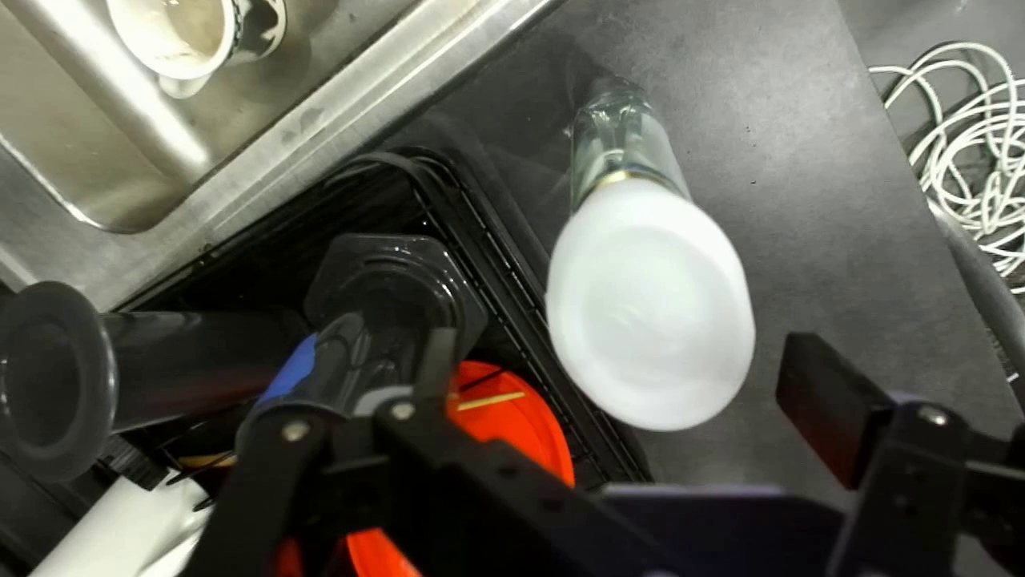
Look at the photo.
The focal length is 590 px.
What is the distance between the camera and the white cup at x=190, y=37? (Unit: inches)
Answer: 16.7
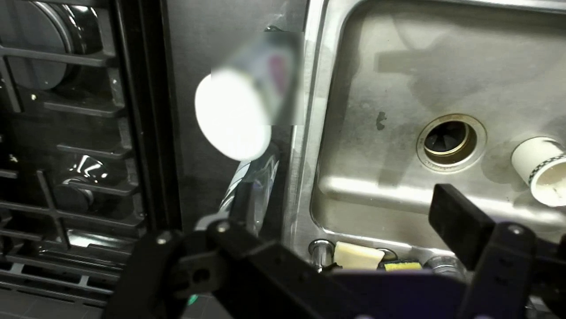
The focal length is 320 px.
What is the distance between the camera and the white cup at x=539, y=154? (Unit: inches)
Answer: 20.2
